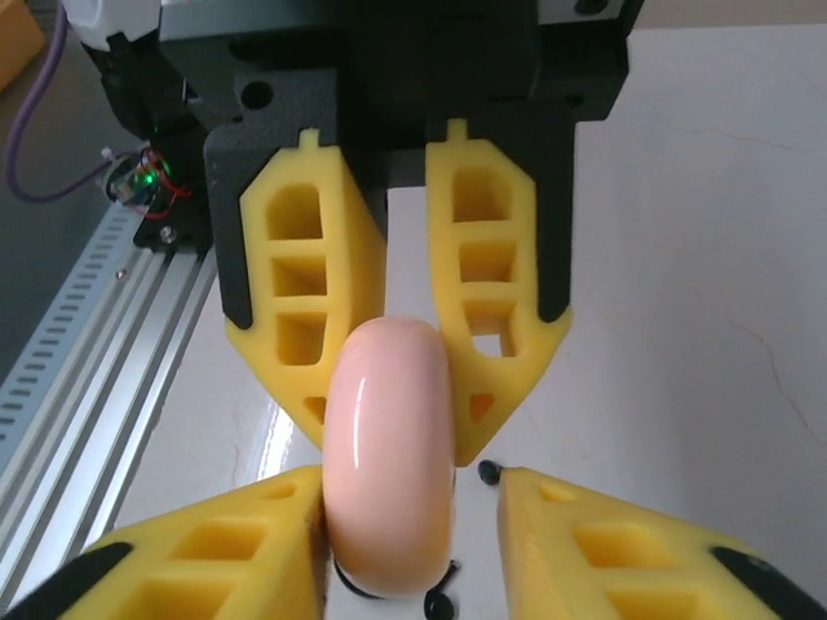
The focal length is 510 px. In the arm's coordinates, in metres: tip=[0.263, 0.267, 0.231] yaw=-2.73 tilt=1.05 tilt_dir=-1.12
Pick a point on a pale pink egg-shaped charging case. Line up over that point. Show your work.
Pale pink egg-shaped charging case: pixel (389, 420)
Spot straight below the gripper: (418, 491)
Gap right in the image ≈ -0.003 m
Gap up in the image ≈ 0.003 m
Image right, in the arm's axes = (cos(yaw), sin(yaw)) = (cos(-2.73), sin(-2.73)) = (-0.916, -0.400)
Image up, in the arm's axes = (-sin(yaw), cos(yaw)) = (0.400, -0.916)
Move = gap right · image right + gap up · image up = -0.003 · (-0.916, -0.400) + 0.003 · (0.400, -0.916) = (0.004, -0.002) m
Target = tip + move = (0.263, 0.267) + (0.004, -0.002) = (0.267, 0.265) m
Distance to move = √(0.004² + (-0.002)²) = 0.004 m
Already lined up (within 0.02 m)? 0.004 < 0.02, so yes
